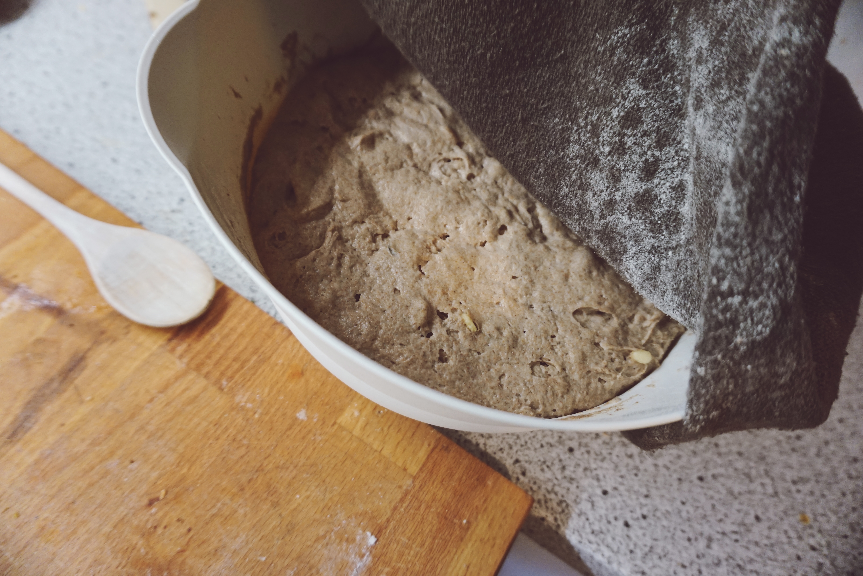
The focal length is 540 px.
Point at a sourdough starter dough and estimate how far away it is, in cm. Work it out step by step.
Location: (439, 250)
Edge pixels: (277, 123), (619, 392)
Apparent size = √((619 − 277)² + (392 − 123)²) = 435 px
Actual size ≈ 19.5 cm
Distance from the camera = focal length × actual size ÷ apparent size = 540 × 19.5 ÷ 435 = 24.2 cm
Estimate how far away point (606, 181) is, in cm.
21.7
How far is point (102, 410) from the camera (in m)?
0.245
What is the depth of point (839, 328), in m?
0.179
